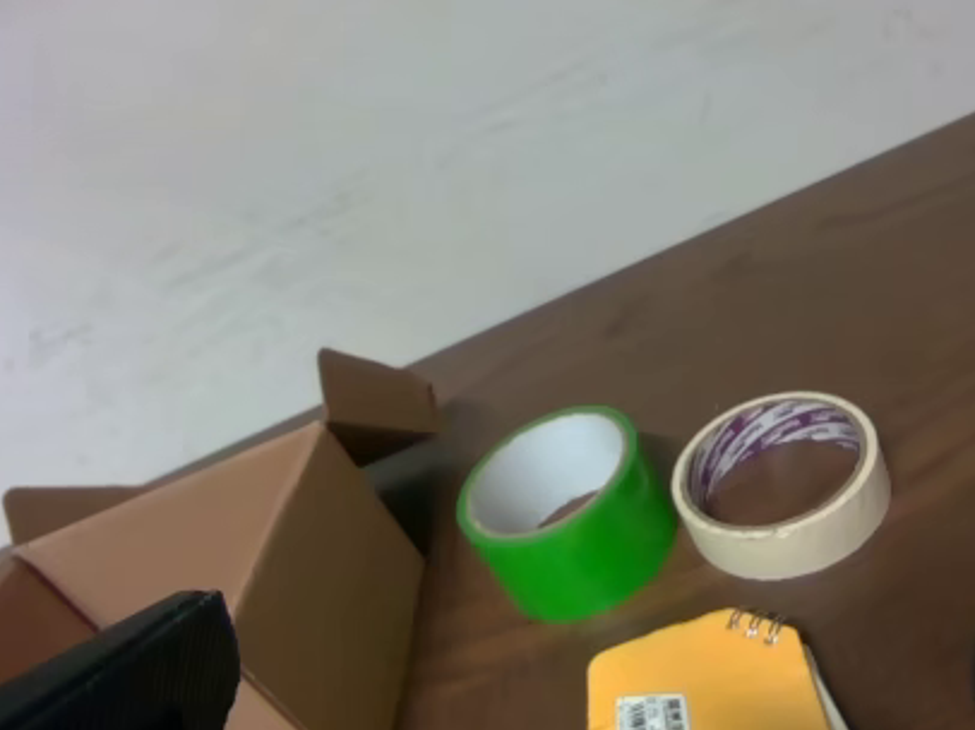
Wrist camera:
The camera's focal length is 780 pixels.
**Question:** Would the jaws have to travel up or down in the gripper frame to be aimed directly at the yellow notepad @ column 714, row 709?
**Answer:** Down.

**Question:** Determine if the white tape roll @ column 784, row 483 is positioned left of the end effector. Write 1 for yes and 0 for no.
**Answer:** 0

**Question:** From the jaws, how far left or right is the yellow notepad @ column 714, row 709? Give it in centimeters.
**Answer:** 3.7 cm right.

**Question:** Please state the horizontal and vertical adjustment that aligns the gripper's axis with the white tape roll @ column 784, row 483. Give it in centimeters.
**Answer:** 8.2 cm right, then 12.5 cm down.

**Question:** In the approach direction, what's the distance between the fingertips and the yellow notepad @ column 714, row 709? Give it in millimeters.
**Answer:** Around 113 mm.

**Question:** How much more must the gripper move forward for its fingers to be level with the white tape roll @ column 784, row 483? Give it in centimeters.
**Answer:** Around 22.7 cm.

